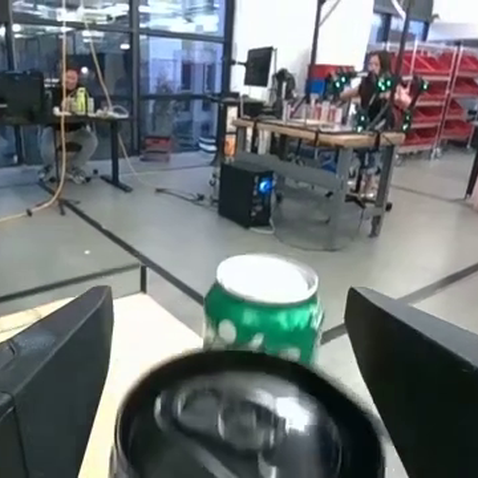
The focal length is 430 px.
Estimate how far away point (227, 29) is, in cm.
528.1
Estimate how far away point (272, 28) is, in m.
4.237
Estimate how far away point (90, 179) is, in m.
4.621
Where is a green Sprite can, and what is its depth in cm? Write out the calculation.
Pixel: (263, 310)
Endpoints: (207, 295), (322, 314)
Apparent size = √((322 − 207)² + (314 − 295)²) = 117 px
Physical size ≈ 6.0 cm
Depth = focal length × physical size / apparent size = 430 × 6.0 / 117 = 22.1 cm
